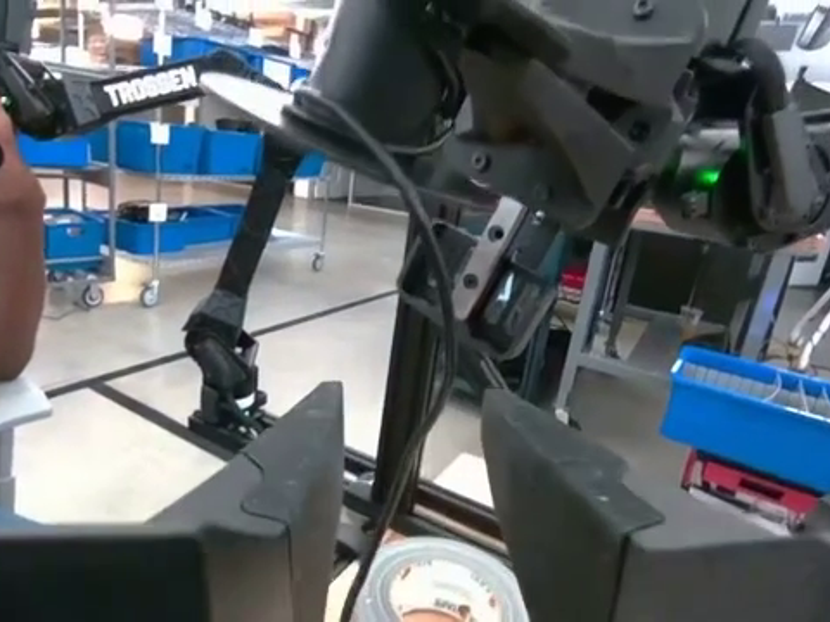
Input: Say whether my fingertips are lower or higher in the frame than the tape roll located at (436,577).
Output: Higher.
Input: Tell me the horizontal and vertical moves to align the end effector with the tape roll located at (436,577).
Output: Right by 4.6 cm; down by 29.3 cm.
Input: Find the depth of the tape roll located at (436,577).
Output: 43.9 cm.
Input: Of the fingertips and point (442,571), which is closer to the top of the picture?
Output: The fingertips.
